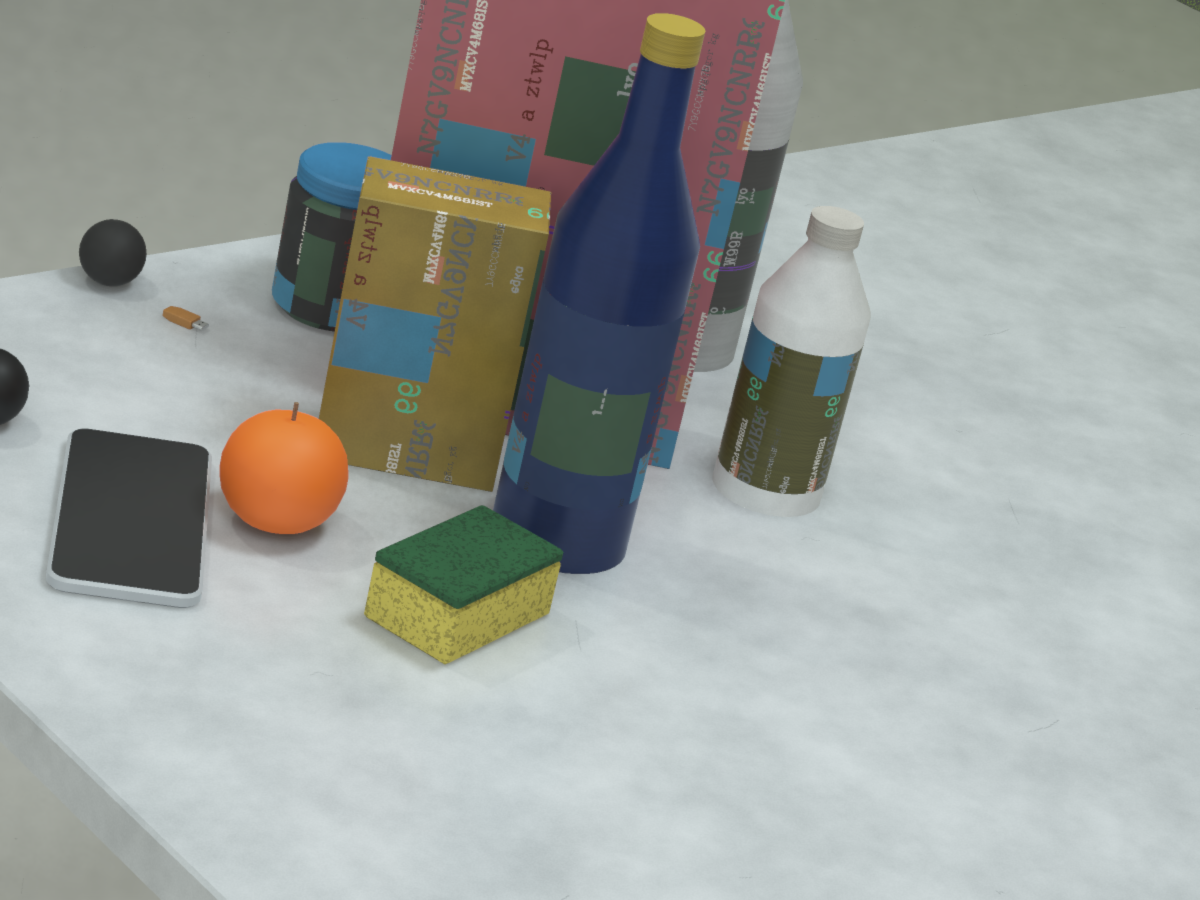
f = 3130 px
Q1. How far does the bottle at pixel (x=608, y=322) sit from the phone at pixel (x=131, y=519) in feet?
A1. ~0.9 feet

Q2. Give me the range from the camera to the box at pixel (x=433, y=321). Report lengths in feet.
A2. ~5.5 feet

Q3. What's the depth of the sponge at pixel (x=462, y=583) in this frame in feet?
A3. ~5.1 feet

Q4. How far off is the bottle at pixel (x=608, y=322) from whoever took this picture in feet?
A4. ~5.3 feet

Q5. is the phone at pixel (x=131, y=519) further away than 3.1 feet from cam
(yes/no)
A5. Yes

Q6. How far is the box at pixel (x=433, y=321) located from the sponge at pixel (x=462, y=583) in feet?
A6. ~0.6 feet

